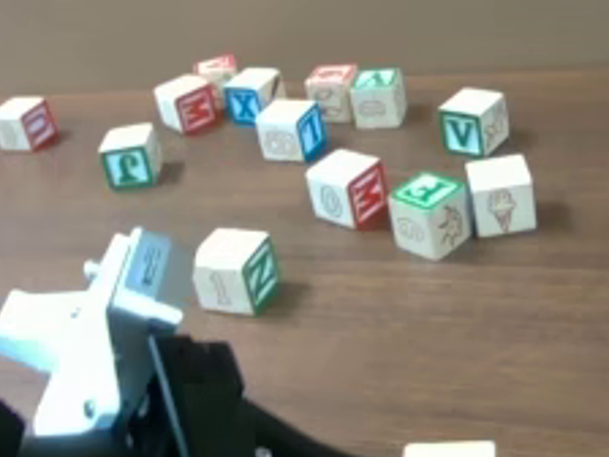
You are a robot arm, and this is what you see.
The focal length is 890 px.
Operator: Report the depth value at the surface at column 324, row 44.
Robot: about 65.7 centimetres
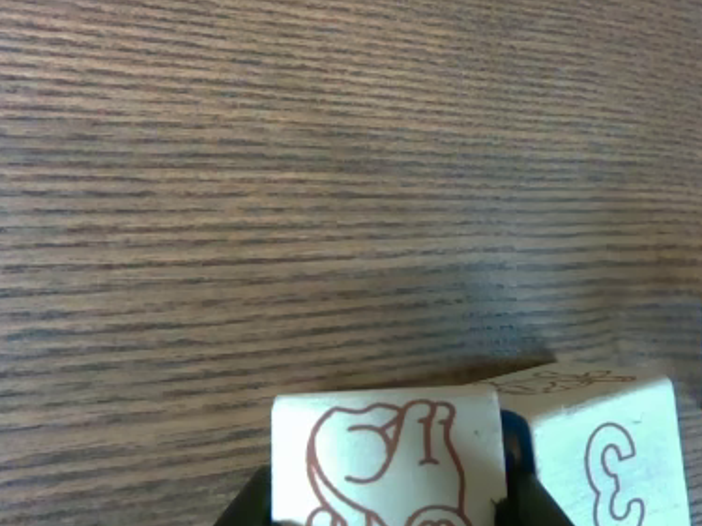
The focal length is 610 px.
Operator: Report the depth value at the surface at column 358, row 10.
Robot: about 11.8 centimetres
